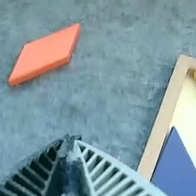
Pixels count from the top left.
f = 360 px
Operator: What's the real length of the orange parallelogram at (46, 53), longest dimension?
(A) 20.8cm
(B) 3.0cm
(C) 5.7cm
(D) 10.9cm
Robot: (C) 5.7cm
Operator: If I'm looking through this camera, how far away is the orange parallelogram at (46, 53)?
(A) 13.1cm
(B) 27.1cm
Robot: (B) 27.1cm
